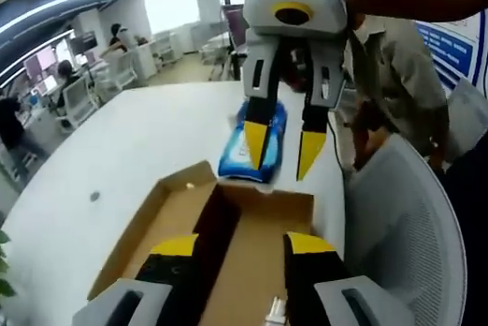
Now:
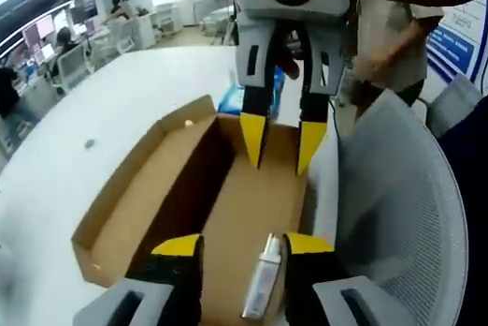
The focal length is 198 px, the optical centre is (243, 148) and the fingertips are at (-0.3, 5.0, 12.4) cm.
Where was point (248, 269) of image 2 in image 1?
out of view
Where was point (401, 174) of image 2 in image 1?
[403, 209]
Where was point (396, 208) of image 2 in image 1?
[400, 243]
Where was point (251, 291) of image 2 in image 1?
out of view
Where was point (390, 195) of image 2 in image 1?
[394, 231]
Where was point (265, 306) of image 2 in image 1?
out of view
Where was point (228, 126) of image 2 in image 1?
[231, 191]
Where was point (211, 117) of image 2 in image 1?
[212, 184]
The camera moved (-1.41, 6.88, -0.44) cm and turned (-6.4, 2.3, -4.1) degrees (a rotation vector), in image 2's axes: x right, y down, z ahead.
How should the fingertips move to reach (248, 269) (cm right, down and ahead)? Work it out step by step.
Match in image 1: out of view, so can't triangulate
Depth by eye ~ 23.2 cm
Right of the camera ~ 0.7 cm
Down from the camera ~ 16.5 cm
From the fingertips = (right, down, depth) - fingertips = (0.7, 16.5, 23.2) - (-0.3, 5.0, 12.4) = (1.0, 11.5, 10.8) cm
Would closing now pinch that exact spot? no
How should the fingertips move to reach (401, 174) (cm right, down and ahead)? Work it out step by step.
Match in image 1: (403, 209)
Lens distortion: too large to triangulate
Depth by eye ~ 21.5 cm
Right of the camera ~ 22.6 cm
Down from the camera ~ 3.8 cm
From the fingertips = (right, down, depth) - fingertips = (22.6, 3.8, 21.5) - (-0.3, 5.0, 12.4) = (22.9, -1.2, 9.1) cm
Would closing now pinch that exact spot? no
